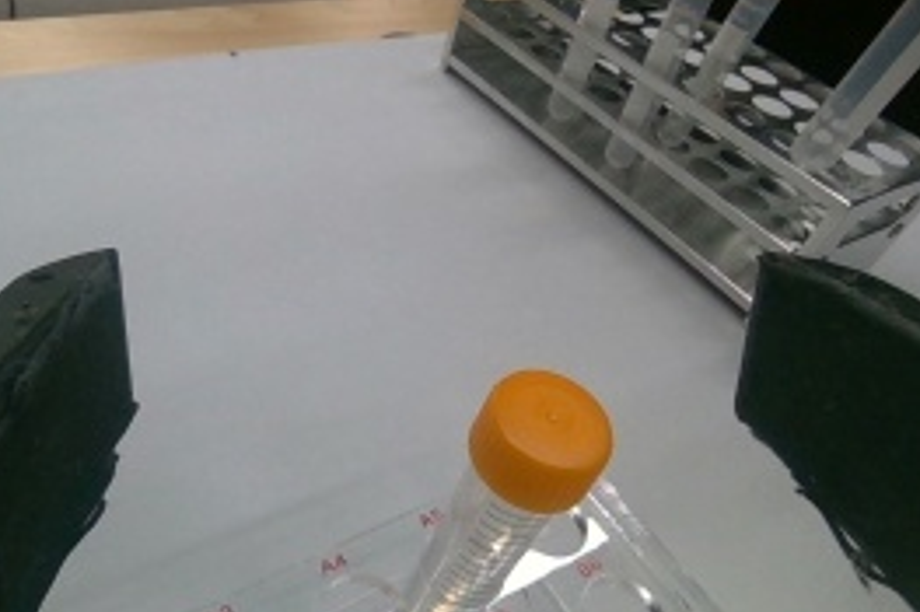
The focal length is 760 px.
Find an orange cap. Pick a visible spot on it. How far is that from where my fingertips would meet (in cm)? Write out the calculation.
Where the fingertips would meet: at (423, 292), depth ≈ 11.2 cm
Orange cap: at (540, 431), depth ≈ 11.8 cm
Forward = object depth − fingertip depth = 11.8 − 11.2 = 0.6 cm
Right of the fingertips ≈ 1.9 cm
Down from the fingertips ≈ 2.2 cm
Straight-line distance = √(forward² + right² + down²) = √(0.6² + 1.9² + 2.2²) = 3.0 cm
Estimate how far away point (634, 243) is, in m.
0.375
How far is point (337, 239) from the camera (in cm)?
33.8
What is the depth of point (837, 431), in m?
0.086
